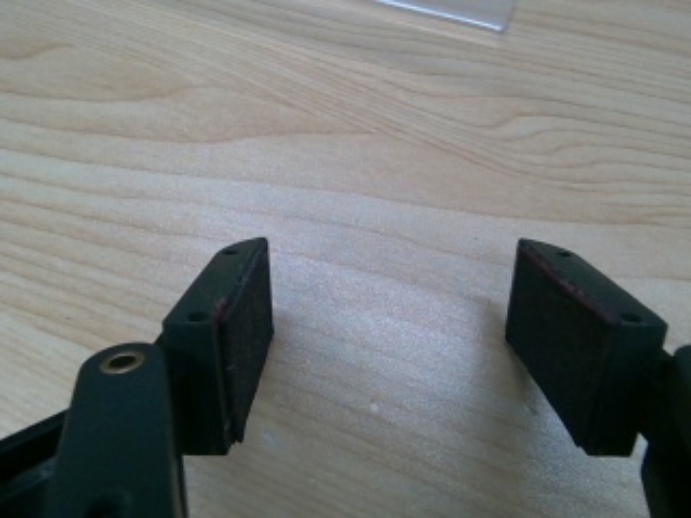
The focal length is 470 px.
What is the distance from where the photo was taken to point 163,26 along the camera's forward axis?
16.3cm

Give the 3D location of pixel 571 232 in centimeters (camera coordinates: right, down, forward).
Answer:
(5.9, -0.7, 12.2)

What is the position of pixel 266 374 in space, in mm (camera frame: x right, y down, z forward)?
(-17, 26, 105)

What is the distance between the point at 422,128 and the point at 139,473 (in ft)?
0.391

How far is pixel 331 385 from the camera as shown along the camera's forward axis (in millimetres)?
103

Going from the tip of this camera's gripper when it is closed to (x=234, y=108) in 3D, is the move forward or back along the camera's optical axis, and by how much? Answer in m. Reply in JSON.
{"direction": "forward", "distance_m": 0.032}

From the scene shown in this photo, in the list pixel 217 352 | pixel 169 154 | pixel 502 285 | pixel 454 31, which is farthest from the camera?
pixel 454 31

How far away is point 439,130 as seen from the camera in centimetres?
13.9

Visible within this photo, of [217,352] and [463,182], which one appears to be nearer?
[217,352]

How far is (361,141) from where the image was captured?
13.7cm

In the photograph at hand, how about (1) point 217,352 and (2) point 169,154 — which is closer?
(1) point 217,352

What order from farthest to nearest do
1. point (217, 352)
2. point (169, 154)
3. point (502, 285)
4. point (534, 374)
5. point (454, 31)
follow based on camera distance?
point (454, 31) → point (169, 154) → point (502, 285) → point (534, 374) → point (217, 352)

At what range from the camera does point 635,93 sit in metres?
0.147

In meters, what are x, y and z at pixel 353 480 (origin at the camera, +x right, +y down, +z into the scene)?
(0.002, 0.044, 0.094)

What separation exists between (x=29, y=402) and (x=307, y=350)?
6.1 cm

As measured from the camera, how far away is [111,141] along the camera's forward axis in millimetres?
138

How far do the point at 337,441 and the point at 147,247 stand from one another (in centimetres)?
6.8

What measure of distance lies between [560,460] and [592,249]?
5.4 centimetres

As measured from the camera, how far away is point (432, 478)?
0.308 feet

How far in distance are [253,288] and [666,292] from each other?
10.0cm

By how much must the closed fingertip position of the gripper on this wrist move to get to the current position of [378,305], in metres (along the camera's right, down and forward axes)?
(-0.003, 0.005, 0.000)

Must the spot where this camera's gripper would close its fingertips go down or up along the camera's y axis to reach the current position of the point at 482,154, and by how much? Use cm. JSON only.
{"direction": "up", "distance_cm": 3.7}

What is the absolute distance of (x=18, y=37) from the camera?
161mm

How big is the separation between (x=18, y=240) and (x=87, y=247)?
0.019 m

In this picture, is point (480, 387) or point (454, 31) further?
point (454, 31)

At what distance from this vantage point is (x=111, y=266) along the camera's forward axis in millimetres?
118

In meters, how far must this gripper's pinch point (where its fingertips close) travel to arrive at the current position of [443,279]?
0.014
